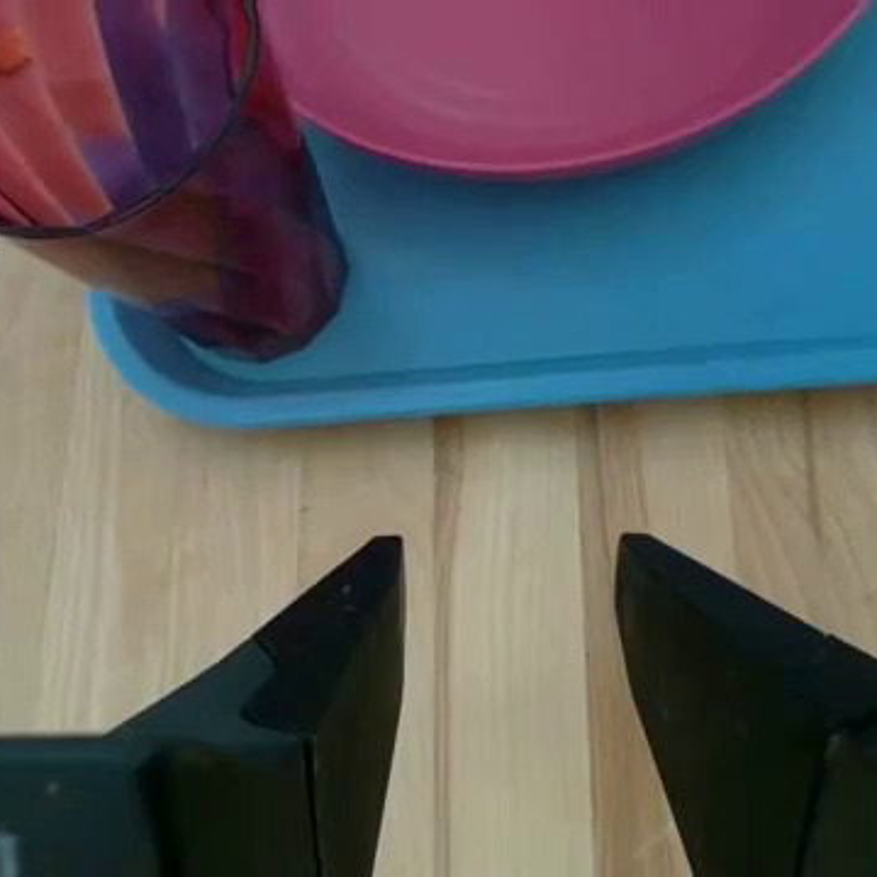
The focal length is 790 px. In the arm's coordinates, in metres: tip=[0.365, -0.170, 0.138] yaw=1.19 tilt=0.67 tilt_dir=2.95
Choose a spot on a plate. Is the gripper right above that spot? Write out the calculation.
Plate: pixel (527, 88)
Spot straight below the gripper: (544, 649)
Gap right in the picture ≈ 0.004 m
Gap up in the picture ≈ 0.200 m
Picture right, in the arm's axes = (cos(yaw), sin(yaw)) = (cos(1.19), sin(1.19)) = (0.372, 0.928)
Picture up, in the arm's axes = (-sin(yaw), cos(yaw)) = (-0.928, 0.372)
Move = gap right * picture right + gap up * picture up = 0.004 * (0.372, 0.928) + 0.200 * (-0.928, 0.372) = (-0.184, 0.078) m
Goal = tip + move = (0.365, -0.170) + (-0.184, 0.078) = (0.181, -0.092) m
Length of the move = sqrt((-0.184)^2 + 0.078^2) = 0.200 m
Lined up (within 0.02 m)? 0.200 >= 0.02, so no
